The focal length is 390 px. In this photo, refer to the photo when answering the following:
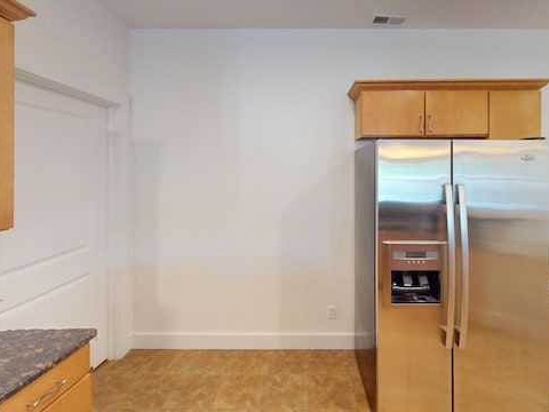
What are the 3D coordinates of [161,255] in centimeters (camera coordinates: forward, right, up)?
(344, -95, -42)

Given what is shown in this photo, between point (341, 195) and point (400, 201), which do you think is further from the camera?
point (341, 195)

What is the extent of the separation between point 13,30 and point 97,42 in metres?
1.38

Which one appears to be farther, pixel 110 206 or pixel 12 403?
pixel 110 206

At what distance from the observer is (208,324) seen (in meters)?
3.43

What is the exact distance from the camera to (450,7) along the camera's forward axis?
109 inches

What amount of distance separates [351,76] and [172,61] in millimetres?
1513

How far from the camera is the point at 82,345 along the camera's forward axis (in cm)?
161

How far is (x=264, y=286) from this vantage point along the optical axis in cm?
339

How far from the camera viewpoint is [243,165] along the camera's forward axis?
3.37 meters

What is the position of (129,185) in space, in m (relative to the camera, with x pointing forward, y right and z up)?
(3.41, -1.20, 0.17)

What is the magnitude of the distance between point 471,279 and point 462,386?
0.64 metres

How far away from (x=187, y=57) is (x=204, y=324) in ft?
7.42

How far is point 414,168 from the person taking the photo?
2.23 metres

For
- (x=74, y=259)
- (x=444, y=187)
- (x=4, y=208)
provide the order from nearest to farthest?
(x=4, y=208) → (x=444, y=187) → (x=74, y=259)

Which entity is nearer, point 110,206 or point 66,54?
point 66,54

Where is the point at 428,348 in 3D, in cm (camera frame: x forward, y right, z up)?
(227, 92, -85)

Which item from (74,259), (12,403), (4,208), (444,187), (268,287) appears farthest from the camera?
(268,287)

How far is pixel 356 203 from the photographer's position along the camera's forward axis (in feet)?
10.5

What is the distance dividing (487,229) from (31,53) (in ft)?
8.97

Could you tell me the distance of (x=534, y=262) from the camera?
2196 millimetres

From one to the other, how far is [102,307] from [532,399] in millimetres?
3032

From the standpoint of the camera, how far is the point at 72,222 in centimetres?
282
